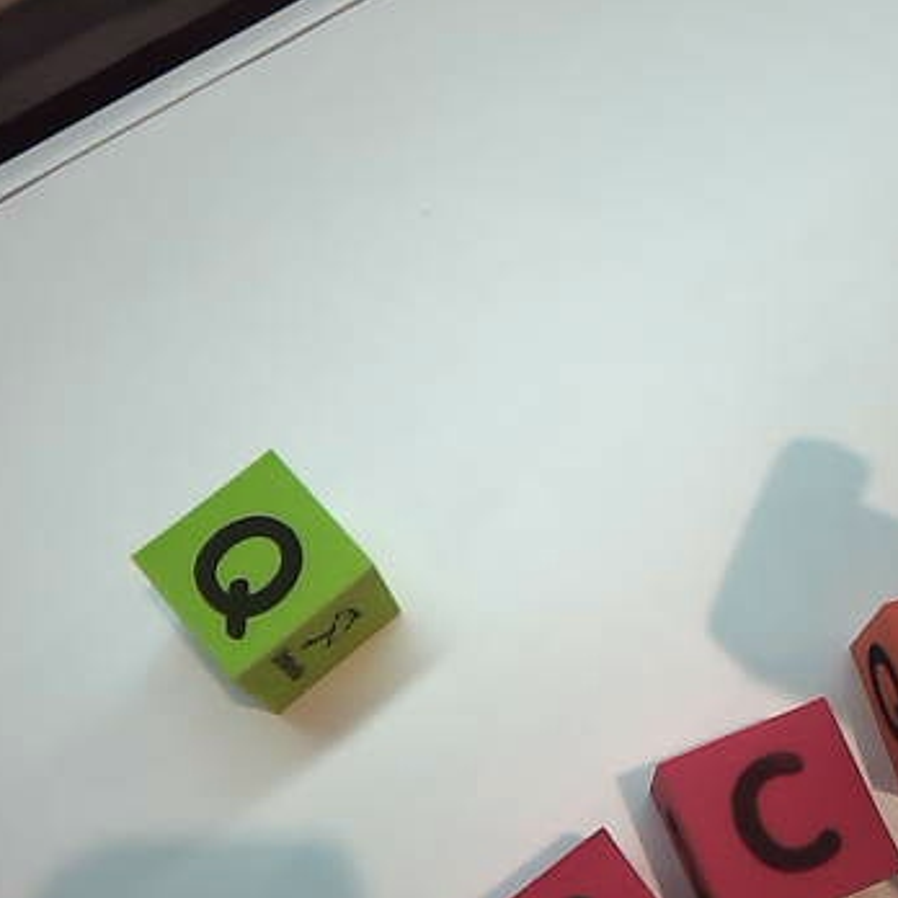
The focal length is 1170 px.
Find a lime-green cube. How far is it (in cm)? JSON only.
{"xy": [277, 589], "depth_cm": 34.0}
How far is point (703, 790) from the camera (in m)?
0.32
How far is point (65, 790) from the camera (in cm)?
37.3
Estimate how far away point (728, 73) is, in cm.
45.5
